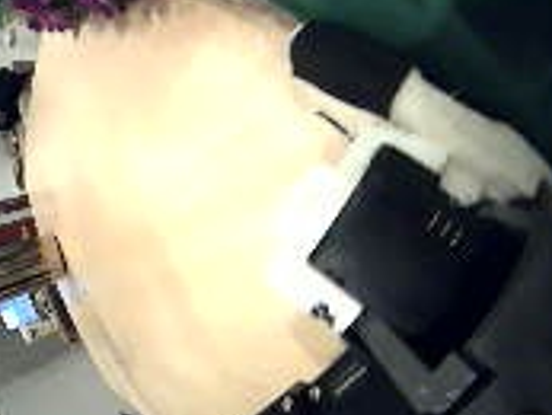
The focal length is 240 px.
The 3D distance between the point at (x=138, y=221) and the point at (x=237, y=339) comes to 0.107 metres.
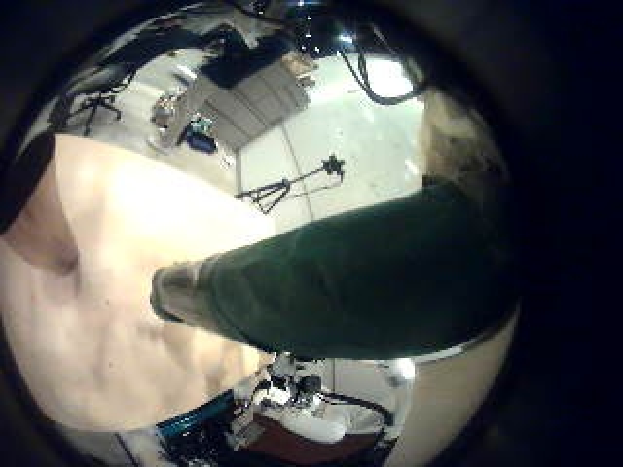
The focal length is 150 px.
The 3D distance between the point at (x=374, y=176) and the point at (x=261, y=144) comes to 1.472 metres.
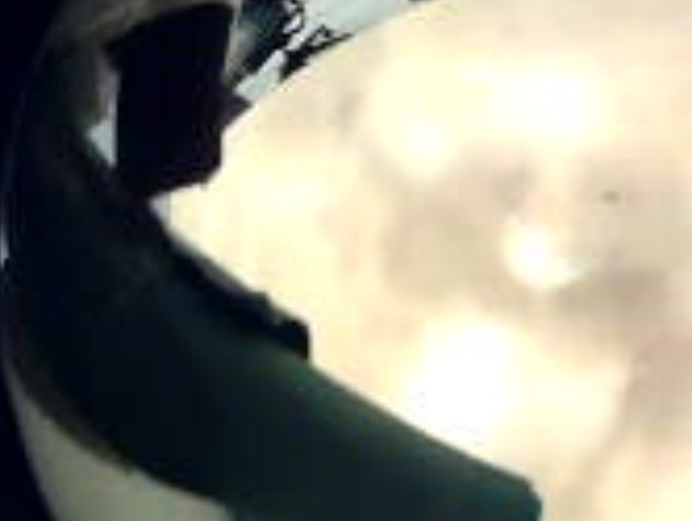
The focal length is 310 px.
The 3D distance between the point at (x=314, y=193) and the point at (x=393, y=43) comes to 0.229 metres.
